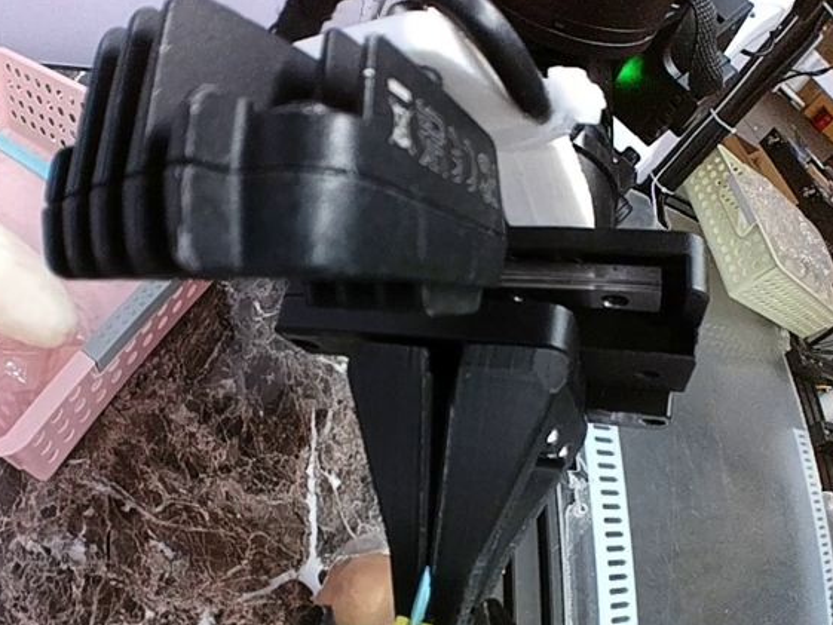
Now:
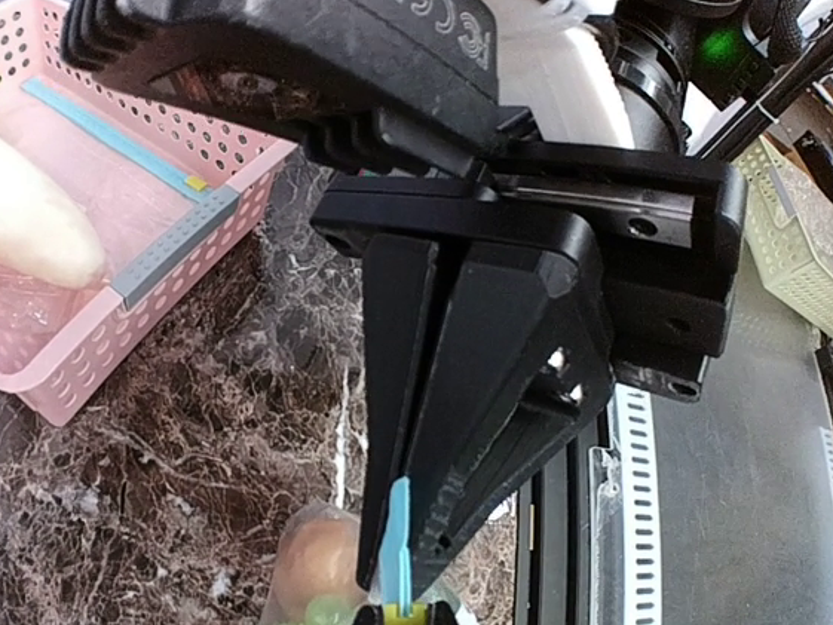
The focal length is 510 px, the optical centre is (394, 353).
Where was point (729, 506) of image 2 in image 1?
[702, 516]
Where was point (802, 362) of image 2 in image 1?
[772, 366]
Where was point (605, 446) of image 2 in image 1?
[571, 468]
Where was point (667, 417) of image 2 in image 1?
[634, 436]
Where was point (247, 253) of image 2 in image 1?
[213, 302]
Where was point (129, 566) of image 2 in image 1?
[118, 610]
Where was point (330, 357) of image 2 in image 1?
[297, 400]
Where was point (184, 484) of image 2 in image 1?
[165, 530]
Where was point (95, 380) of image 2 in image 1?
[75, 435]
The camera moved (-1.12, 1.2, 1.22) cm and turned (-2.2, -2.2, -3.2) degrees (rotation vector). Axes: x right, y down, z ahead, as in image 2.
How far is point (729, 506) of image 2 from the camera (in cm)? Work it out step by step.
Same point in image 1: (702, 516)
Lens distortion: too large to triangulate
Depth ≈ 35.8 cm
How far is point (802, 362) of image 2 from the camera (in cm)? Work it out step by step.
Same point in image 1: (772, 366)
Lens distortion: too large to triangulate
Depth ≈ 50.2 cm
